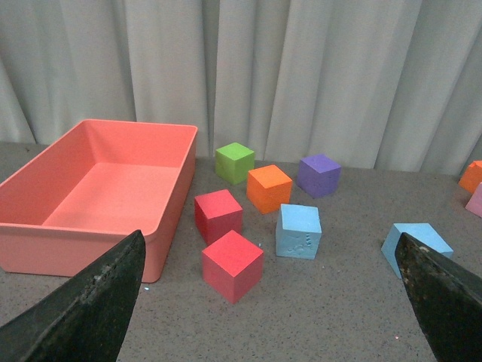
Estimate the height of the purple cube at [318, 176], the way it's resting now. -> 6.4 centimetres
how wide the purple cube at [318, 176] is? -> 8.1 centimetres
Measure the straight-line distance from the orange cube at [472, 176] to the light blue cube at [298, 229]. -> 48.4 centimetres
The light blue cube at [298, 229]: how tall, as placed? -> 5.9 centimetres
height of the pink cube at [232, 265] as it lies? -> 5.8 centimetres
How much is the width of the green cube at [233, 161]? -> 8.3 centimetres
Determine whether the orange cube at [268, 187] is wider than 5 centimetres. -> yes
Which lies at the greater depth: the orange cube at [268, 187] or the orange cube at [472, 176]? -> the orange cube at [472, 176]
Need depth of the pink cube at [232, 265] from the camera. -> 37.7 centimetres
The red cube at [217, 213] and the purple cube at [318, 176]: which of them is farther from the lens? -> the purple cube
